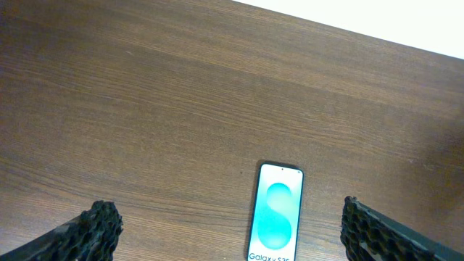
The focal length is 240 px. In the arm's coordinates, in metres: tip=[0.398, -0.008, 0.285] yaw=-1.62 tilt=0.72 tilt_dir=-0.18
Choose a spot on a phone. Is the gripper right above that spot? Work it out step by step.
Phone: pixel (279, 189)
Going straight down, the gripper lands at: (209, 198)
Error right in the picture ≈ 0.113 m
Error up in the picture ≈ 0.016 m
Picture right, in the arm's axes = (cos(yaw), sin(yaw)) = (cos(-1.62), sin(-1.62)) = (-0.049, -0.999)
Picture up, in the arm's axes = (-sin(yaw), cos(yaw)) = (0.999, -0.049)
Move = error right * picture right + error up * picture up = 0.113 * (-0.049, -0.999) + 0.016 * (0.999, -0.049) = (0.010, -0.114) m
New position = tip + move = (0.398, -0.008) + (0.010, -0.114) = (0.408, -0.122) m
Length of the move = sqrt(0.010^2 + (-0.114)^2) = 0.114 m
Lined up (within 0.02 m)? 0.114 >= 0.02, so no
